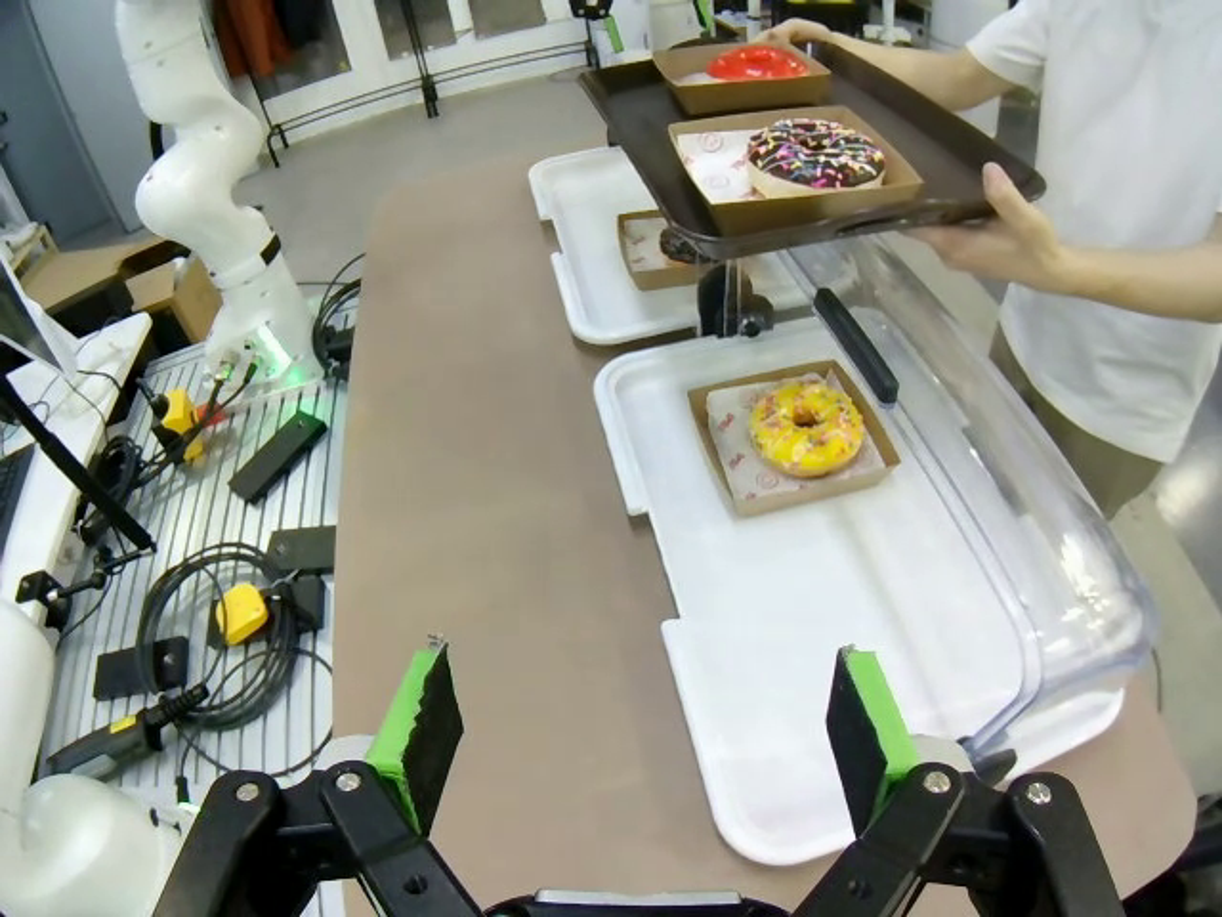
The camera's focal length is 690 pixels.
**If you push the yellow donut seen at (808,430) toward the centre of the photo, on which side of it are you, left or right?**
right

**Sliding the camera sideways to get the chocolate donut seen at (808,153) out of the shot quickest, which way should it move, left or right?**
left

